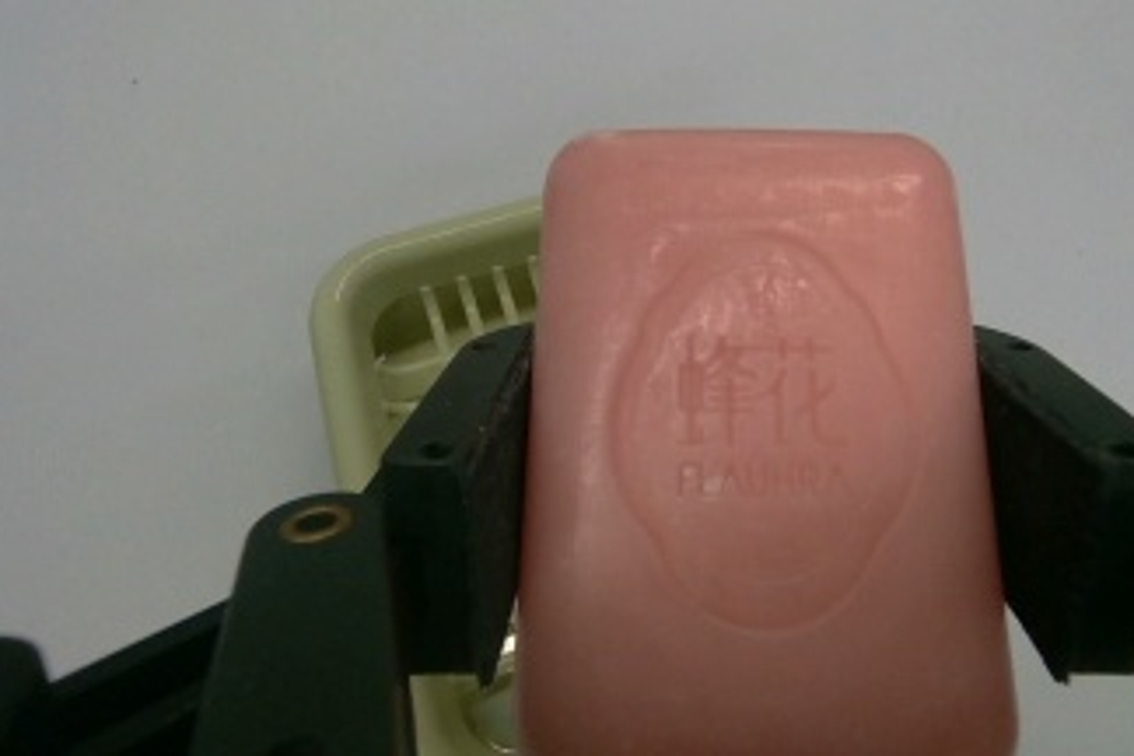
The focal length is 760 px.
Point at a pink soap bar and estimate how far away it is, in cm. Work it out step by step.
Position in the image: (761, 600)
Opposite edges: (533, 444), (981, 444)
Apparent size = 981 - 533 = 448 px
Physical size: about 4.4 cm
Distance from the camera = focal length * physical size / apparent size = 760 * 4.4 / 448 = 7.5 cm
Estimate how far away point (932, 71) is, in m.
0.254
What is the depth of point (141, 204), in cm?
21.2
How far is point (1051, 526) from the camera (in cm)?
7.0
